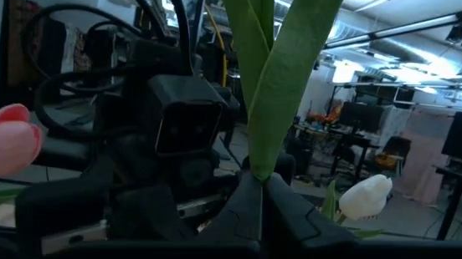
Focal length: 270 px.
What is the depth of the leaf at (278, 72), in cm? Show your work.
Actual size ≈ 1.7 cm
Endpoints: (264, 67), (306, 84)
Size in pixels = √((306 - 264)² + (84 - 67)²) = 45 px
Distance = focal length × actual size / size in pixels = 270 × 1.7 / 45 = 10.2 cm
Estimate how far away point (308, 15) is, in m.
0.10
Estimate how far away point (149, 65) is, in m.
0.21
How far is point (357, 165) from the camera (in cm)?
453.5
